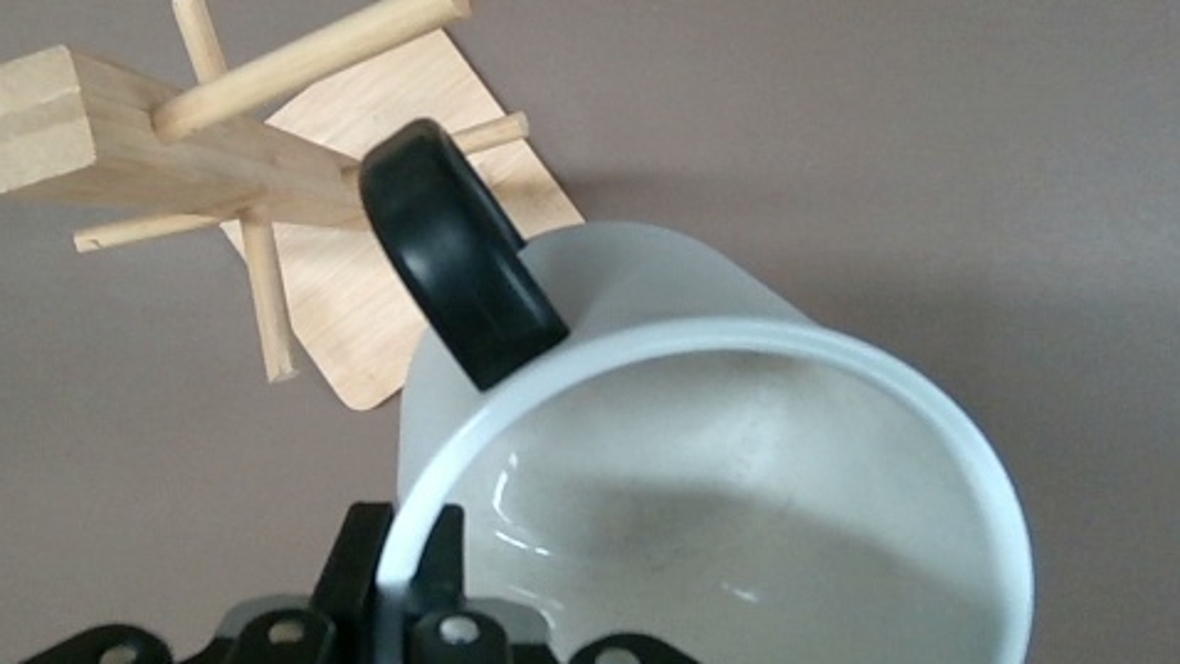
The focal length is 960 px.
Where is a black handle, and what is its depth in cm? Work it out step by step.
Pixel: (448, 238)
Opposite edges: (384, 143), (528, 359)
Size in the image = √((528 - 384)² + (359 - 143)²) = 260 px
Physical size ≈ 3.6 cm
Depth = focal length × physical size / size in the image = 960 × 3.6 / 260 = 13.3 cm
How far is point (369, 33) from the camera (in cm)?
18.9
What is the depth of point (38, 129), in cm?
18.4
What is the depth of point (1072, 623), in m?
0.463
